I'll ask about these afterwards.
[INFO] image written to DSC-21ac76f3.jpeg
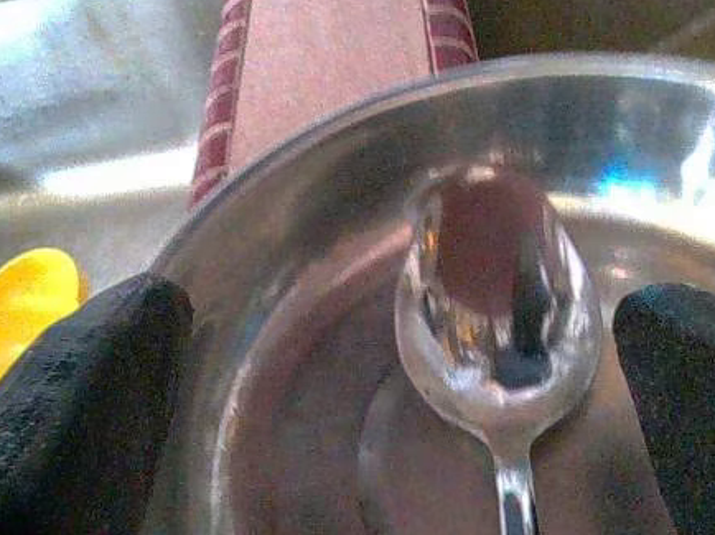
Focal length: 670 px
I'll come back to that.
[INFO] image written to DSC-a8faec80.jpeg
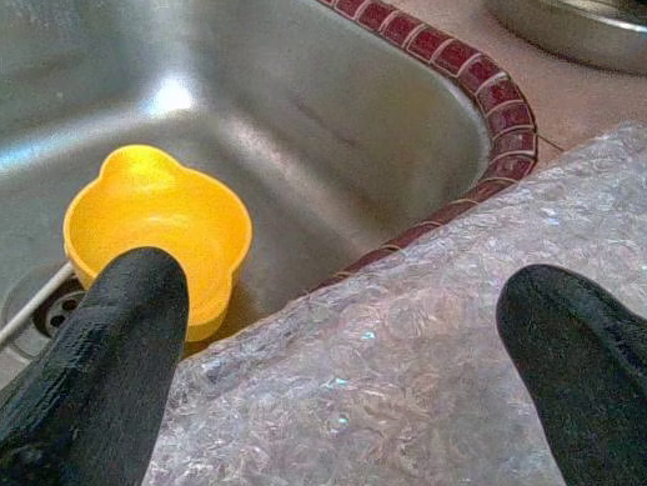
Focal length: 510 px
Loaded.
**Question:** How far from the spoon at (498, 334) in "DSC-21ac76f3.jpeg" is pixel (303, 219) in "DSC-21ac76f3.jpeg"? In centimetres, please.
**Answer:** The direct distance between pixel (303, 219) in "DSC-21ac76f3.jpeg" and the spoon at (498, 334) in "DSC-21ac76f3.jpeg" works out to 5.1 centimetres.

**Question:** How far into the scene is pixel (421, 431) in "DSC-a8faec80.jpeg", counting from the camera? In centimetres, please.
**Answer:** The distance between the lens and pixel (421, 431) in "DSC-a8faec80.jpeg" is 11.3 centimetres.

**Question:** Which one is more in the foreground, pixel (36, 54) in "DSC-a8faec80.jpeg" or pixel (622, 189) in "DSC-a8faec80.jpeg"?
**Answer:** Looking at pixel (36, 54) in "DSC-a8faec80.jpeg" and pixel (622, 189) in "DSC-a8faec80.jpeg", what sits nearer the lens is pixel (622, 189) in "DSC-a8faec80.jpeg".

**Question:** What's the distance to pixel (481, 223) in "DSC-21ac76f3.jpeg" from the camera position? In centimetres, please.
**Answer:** Pixel (481, 223) in "DSC-21ac76f3.jpeg" has a depth from the camera of 13.7 centimetres.

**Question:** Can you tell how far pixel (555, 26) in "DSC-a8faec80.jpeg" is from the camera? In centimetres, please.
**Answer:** Pixel (555, 26) in "DSC-a8faec80.jpeg" is at a depth of 25.9 centimetres.

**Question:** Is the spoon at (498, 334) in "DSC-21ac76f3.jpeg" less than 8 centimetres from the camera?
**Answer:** no

